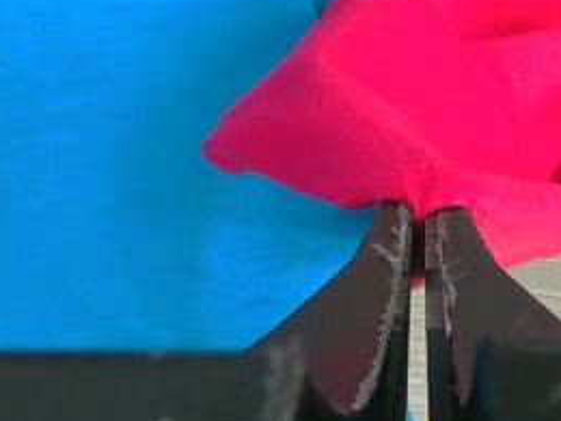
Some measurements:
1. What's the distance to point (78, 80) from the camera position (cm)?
About 24.5 cm
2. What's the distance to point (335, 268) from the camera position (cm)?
About 24.9 cm
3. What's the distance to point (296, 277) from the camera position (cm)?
About 24.7 cm
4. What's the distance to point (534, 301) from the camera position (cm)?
About 9.4 cm
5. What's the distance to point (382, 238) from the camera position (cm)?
About 12.0 cm
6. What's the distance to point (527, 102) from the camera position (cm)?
About 36.1 cm
